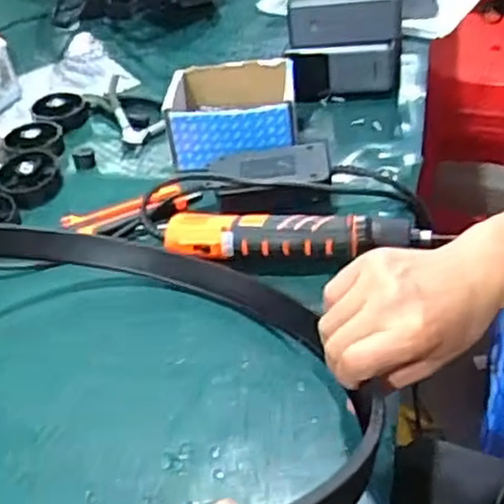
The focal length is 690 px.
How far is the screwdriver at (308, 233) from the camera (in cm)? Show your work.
Edges: (163, 235), (453, 239)
Real span across the view ~ 26.4 cm
Apparent span = sqrt((453 - 163)**2 + (239 - 235)**2) = 290 px
Distance = focal length * real span / apparent span = 690 * 26.4 / 290 = 62.8 cm
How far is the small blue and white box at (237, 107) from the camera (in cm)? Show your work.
Edges: (162, 112), (295, 112)
Real span across the view ~ 14.7 cm
Apparent span = 295 - 162 = 133 px
Distance = focal length * real span / apparent span = 690 * 14.7 / 133 = 76.3 cm
